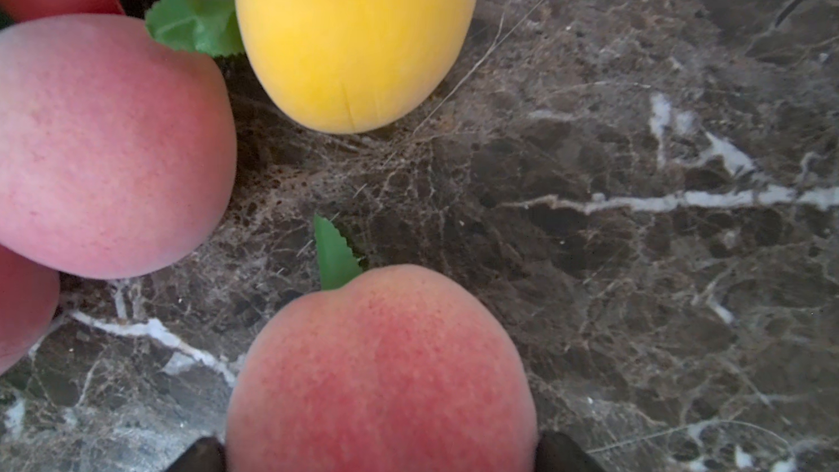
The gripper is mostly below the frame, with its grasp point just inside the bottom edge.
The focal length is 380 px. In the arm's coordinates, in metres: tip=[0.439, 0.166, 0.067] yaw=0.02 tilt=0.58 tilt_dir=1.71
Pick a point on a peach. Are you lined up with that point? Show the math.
Peach: at (382, 428)
Where the gripper would land: (384, 454)
Error right in the picture ≈ 0.000 m
Error up in the picture ≈ 0.013 m
Picture right, in the arm's axes = (cos(yaw), sin(yaw)) = (cos(0.02), sin(0.02)) = (1.000, 0.020)
Picture up, in the arm's axes = (-sin(yaw), cos(yaw)) = (-0.020, 1.000)
Move = error right × picture right + error up × picture up = 0.000 × (1.000, 0.020) + 0.013 × (-0.020, 1.000) = (0.000, 0.013) m
Target = tip + move = (0.439, 0.166) + (0.000, 0.013) = (0.439, 0.179) m
Distance to move = √(0.000² + 0.013²) = 0.013 m
Lined up (within 0.02 m)? 0.013 < 0.02, so yes
